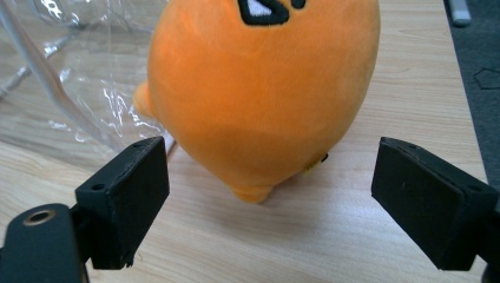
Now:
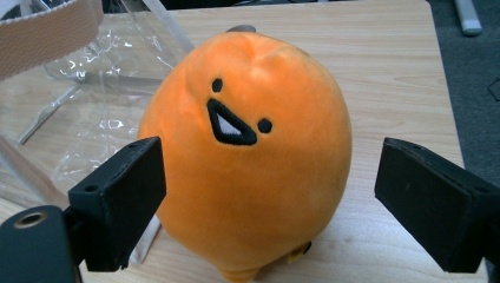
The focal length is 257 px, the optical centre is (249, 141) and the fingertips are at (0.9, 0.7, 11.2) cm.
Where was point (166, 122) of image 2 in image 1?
[188, 13]
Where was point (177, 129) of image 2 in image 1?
[200, 18]
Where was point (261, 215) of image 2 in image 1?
[285, 106]
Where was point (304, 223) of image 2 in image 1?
[330, 116]
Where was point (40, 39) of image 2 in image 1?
out of view
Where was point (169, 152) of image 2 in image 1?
[190, 45]
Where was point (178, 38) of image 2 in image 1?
out of view
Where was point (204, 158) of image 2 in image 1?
[230, 44]
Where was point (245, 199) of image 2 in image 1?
[272, 87]
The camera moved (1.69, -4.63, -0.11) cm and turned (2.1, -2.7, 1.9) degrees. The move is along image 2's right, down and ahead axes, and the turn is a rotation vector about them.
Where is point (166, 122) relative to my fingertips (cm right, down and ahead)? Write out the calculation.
Match in image 1: (188, 13)
Lens distortion: small
With the camera's turn undone = (188, 13) rotated by (-2.1, 2.7, -1.9) degrees = (198, 28)
Shift in y = 28 - 122 = -94 px
Pixels from centre = 28 - 141 = -113 px
Depth = (focal length * move down - pixels from centre * move ahead) / shift = (257 * (-4.63) - (-113) * (-0.11)) / (-94) = (-1189.91 - 12.43) / (-94) = -1202.34 / (-94) = 12.8 cm
Right of the camera = (x - centre x) * depth / focal length = (166 - 249) * 12.8 / 257 = -4.1 cm
Down from the camera = (y - centre y) * depth / focal length = (122 - 141) * 12.8 / 257 = -0.9 cm
Offset = (right, down, depth) - fingertips = (-4.1, -0.9, 12.8) - (0.9, 0.7, 11.2) = (-5.0, -1.6, 1.6) cm
Would closing now pinch that exact spot? no
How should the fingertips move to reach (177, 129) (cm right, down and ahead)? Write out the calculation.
Match in image 1: (200, 18)
Lens distortion: small
With the camera's turn undone = (200, 18) rotated by (-2.1, 2.7, -1.9) degrees = (209, 32)
Shift in y = 32 - 129 = -97 px
Pixels from centre = 32 - 141 = -109 px
Depth = (focal length * move down - pixels from centre * move ahead) / shift = (257 * (-4.63) - (-109) * (-0.11)) / (-97) = (-1189.91 - 11.99) / (-97) = -1201.9 / (-97) = 12.4 cm
Right of the camera = (x - centre x) * depth / focal length = (177 - 249) * 12.4 / 257 = -3.5 cm
Down from the camera = (y - centre y) * depth / focal length = (129 - 141) * 12.4 / 257 = -0.6 cm
Offset = (right, down, depth) - fingertips = (-3.5, -0.6, 12.4) - (0.9, 0.7, 11.2) = (-4.4, -1.3, 1.2) cm
Would closing now pinch that exact spot? no
